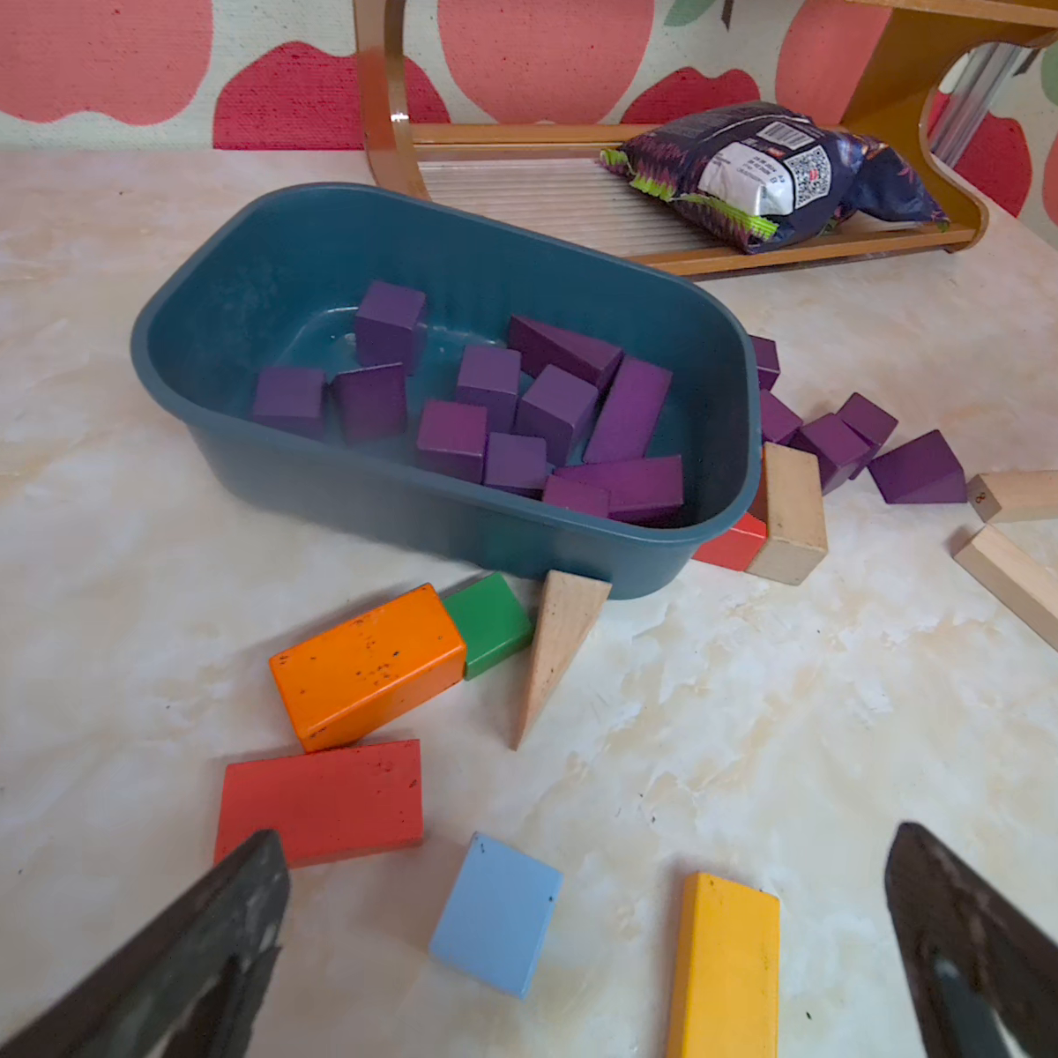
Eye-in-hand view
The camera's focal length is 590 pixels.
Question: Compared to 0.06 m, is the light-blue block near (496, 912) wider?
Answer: No

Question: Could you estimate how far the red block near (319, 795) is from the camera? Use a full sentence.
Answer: From the viewpoint of this photo, the red block near (319, 795) is 0.188 m away.

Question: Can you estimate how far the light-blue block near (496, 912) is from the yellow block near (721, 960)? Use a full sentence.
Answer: The estimated distance from the light-blue block near (496, 912) to the yellow block near (721, 960) is 0.074 m.

